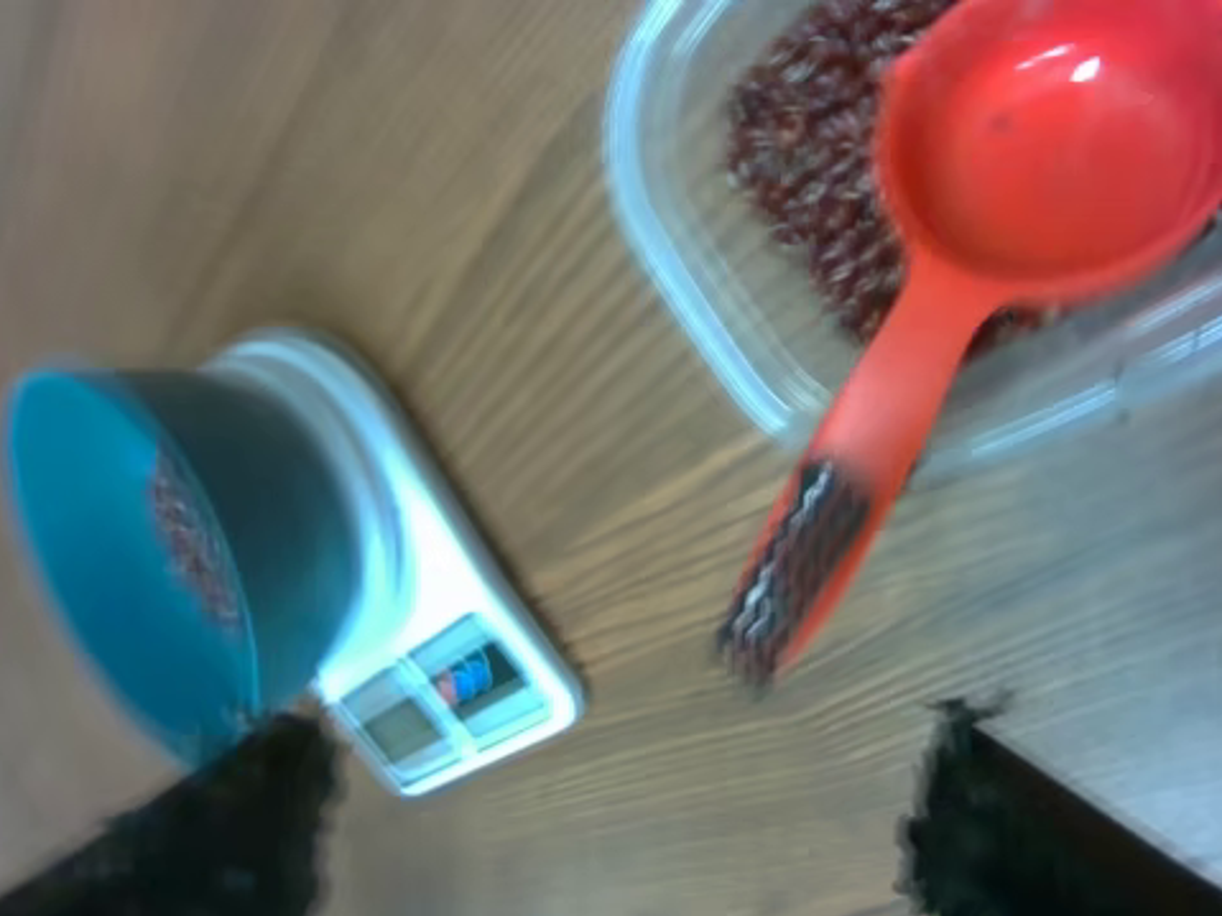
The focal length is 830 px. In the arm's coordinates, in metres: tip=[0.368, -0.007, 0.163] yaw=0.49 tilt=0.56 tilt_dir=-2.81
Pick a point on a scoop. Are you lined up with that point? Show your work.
Scoop: pixel (1072, 105)
Where the gripper would land: (872, 505)
Error right in the picture: about 0.019 m
Error up in the picture: about 0.076 m
Picture right, in the arm's axes = (cos(yaw), sin(yaw)) = (cos(0.49), sin(0.49)) = (0.882, 0.471)
Picture up, in the arm's axes = (-sin(yaw), cos(yaw)) = (-0.471, 0.882)
Move = error right * picture right + error up * picture up = 0.019 * (0.882, 0.471) + 0.076 * (-0.471, 0.882) = (-0.019, 0.076) m
Target = tip + move = (0.368, -0.007) + (-0.019, 0.076) = (0.349, 0.069) m
Length of the move = sqrt((-0.019)^2 + 0.076^2) = 0.078 m
Lined up (within 0.02 m)? 0.078 >= 0.02, so no
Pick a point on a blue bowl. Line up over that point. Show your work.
Blue bowl: pixel (200, 672)
Where the gripper would land: (872, 505)
Error right in the picture: about -0.298 m
Error up in the picture: about -0.156 m
Picture right, in the arm's axes = (cos(yaw), sin(yaw)) = (cos(0.49), sin(0.49)) = (0.882, 0.471)
Picture up, in the arm's axes = (-sin(yaw), cos(yaw)) = (-0.471, 0.882)
Move = error right * picture right + error up * picture up = -0.298 * (0.882, 0.471) + (-0.156) * (-0.471, 0.882) = (-0.189, -0.278) m
Target = tip + move = (0.368, -0.007) + (-0.189, -0.278) = (0.179, -0.285) m
Length of the move = sqrt((-0.189)^2 + (-0.278)^2) = 0.336 m
Already lined up (within 0.02 m)? 0.336 >= 0.02, so no
